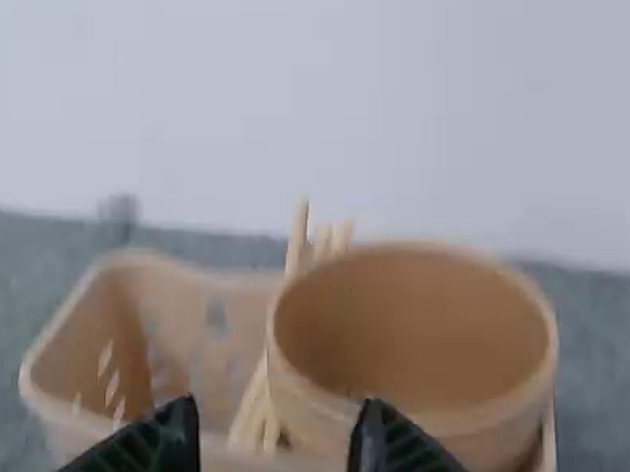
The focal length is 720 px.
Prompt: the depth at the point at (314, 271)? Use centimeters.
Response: 22.1

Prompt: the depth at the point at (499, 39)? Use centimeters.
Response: 45.3

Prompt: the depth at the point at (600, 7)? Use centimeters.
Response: 43.7

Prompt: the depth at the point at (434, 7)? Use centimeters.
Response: 44.5

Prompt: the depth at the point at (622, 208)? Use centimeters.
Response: 51.4

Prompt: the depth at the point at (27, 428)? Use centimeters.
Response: 36.0

